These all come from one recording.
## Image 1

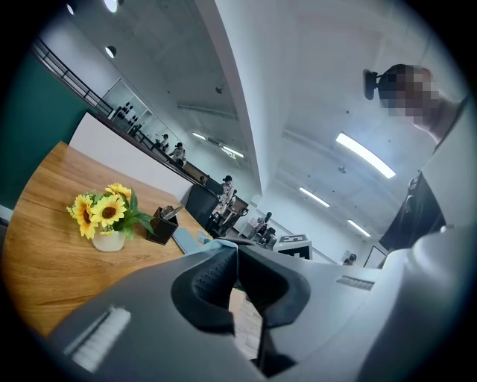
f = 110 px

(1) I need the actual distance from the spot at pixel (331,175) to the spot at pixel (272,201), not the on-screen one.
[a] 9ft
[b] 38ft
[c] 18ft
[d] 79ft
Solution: [a] 9ft
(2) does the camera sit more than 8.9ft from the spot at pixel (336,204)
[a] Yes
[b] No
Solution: [a] Yes
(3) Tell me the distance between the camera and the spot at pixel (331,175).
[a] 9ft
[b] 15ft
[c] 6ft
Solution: [a] 9ft
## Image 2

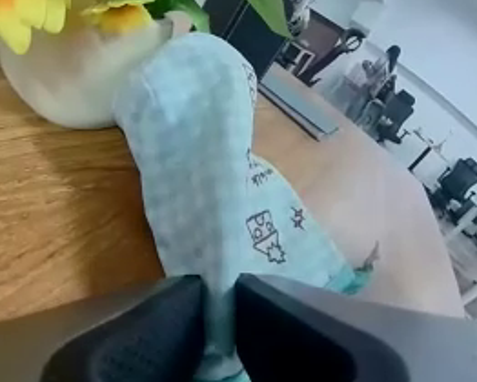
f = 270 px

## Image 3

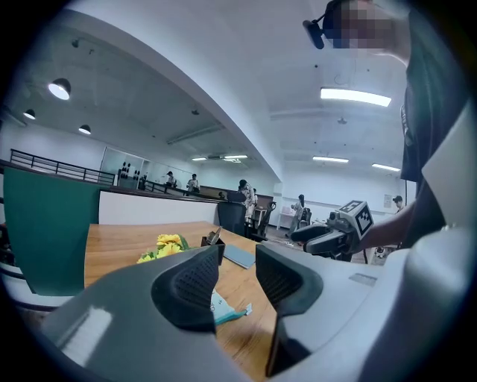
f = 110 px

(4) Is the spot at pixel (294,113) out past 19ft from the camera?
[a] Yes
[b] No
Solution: [b] No
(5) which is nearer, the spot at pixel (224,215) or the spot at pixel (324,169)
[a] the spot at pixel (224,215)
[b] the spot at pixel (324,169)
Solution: [a] the spot at pixel (224,215)
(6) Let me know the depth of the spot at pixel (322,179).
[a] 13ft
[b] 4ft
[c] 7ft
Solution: [a] 13ft
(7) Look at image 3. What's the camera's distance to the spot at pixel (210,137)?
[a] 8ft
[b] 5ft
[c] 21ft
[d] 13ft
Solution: [d] 13ft
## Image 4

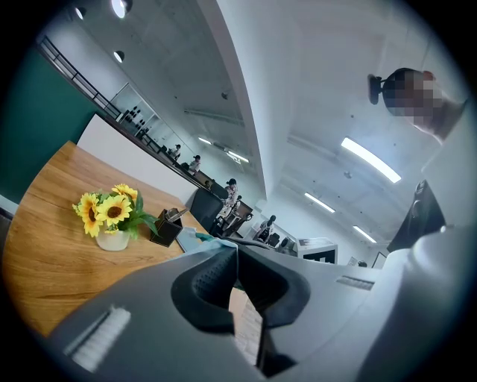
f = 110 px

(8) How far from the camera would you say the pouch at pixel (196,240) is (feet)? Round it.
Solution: 2ft
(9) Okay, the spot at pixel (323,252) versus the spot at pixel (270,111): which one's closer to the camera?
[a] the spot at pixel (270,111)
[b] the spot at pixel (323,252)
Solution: [b] the spot at pixel (323,252)
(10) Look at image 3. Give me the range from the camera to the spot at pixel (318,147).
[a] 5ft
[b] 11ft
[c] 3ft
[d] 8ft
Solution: [b] 11ft
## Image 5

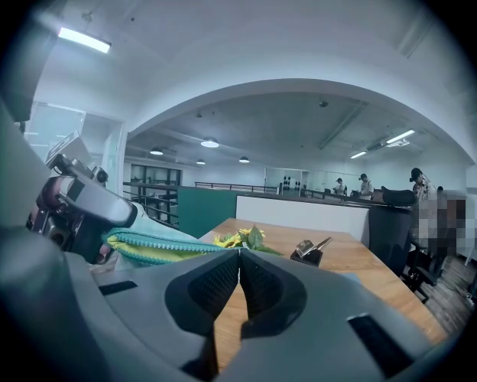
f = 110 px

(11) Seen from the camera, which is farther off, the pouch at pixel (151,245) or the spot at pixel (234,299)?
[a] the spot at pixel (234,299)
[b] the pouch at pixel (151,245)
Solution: [a] the spot at pixel (234,299)
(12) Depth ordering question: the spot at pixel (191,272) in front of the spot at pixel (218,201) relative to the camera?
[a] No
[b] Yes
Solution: [b] Yes
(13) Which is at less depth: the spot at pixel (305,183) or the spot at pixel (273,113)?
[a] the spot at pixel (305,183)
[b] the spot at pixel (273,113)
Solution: [b] the spot at pixel (273,113)
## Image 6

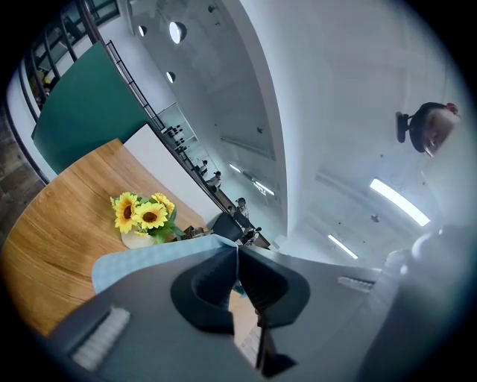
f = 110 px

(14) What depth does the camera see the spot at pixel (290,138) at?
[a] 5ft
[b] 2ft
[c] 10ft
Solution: [a] 5ft
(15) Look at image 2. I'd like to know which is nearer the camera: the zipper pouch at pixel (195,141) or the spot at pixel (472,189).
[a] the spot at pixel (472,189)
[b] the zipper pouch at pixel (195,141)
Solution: [b] the zipper pouch at pixel (195,141)
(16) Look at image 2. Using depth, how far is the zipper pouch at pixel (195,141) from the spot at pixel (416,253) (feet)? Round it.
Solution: 1ft
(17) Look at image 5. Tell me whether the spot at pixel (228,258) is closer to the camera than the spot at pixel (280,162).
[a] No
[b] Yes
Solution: [b] Yes
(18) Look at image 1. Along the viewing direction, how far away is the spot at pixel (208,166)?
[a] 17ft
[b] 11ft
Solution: [a] 17ft
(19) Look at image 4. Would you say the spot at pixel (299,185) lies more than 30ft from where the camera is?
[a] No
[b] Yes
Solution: [a] No
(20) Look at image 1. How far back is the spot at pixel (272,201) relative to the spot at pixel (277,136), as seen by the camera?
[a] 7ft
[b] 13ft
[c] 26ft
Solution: [a] 7ft
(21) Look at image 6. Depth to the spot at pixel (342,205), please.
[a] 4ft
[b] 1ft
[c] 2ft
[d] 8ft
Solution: [d] 8ft
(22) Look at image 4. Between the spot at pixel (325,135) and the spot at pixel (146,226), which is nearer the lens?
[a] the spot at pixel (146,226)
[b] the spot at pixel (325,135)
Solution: [a] the spot at pixel (146,226)
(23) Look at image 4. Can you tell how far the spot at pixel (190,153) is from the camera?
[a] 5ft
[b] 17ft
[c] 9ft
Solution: [b] 17ft
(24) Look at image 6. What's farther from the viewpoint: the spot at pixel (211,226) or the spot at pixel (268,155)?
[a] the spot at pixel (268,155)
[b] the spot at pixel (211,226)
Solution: [a] the spot at pixel (268,155)
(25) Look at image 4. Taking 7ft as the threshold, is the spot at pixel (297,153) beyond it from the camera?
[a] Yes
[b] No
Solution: [a] Yes
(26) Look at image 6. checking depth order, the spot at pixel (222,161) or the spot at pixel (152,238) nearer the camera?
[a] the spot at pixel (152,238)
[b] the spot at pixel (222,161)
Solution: [a] the spot at pixel (152,238)
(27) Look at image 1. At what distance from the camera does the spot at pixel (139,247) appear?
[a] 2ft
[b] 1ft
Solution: [b] 1ft
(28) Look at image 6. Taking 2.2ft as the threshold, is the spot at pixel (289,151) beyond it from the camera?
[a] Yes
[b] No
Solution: [a] Yes
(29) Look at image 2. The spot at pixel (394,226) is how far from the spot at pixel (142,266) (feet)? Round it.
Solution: 1ft
